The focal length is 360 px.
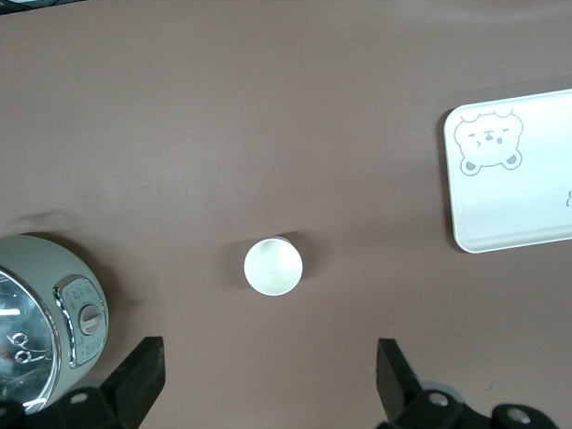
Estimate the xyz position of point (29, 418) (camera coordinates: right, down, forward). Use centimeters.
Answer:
(-7.4, 5.9, 10.4)

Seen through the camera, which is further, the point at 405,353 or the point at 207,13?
the point at 405,353

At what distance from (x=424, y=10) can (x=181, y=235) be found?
48.8cm

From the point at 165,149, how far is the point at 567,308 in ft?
2.212

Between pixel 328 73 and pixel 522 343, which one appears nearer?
pixel 328 73

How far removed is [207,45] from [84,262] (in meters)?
0.381

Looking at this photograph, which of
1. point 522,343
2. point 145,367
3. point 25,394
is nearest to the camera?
point 145,367

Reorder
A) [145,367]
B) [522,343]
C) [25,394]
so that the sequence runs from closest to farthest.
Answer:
[145,367] → [25,394] → [522,343]

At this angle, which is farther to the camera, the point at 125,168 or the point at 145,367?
the point at 125,168

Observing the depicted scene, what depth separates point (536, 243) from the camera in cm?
54.5

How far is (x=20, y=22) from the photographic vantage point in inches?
20.95

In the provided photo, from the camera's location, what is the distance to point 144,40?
53.1 centimetres

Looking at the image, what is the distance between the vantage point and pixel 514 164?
535 millimetres

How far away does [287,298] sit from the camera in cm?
56.5

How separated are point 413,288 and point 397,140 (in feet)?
0.757

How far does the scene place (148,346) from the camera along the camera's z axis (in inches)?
5.47

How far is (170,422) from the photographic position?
590 mm

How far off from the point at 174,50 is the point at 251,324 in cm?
42.8

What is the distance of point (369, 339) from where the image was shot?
1.867 ft

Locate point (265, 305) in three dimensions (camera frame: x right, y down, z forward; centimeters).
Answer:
(-3.2, 14.3, 56.7)

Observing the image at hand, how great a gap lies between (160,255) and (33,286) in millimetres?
169

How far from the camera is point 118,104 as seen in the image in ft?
1.775

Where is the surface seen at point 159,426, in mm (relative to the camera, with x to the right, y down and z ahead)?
(-210, 352, 592)
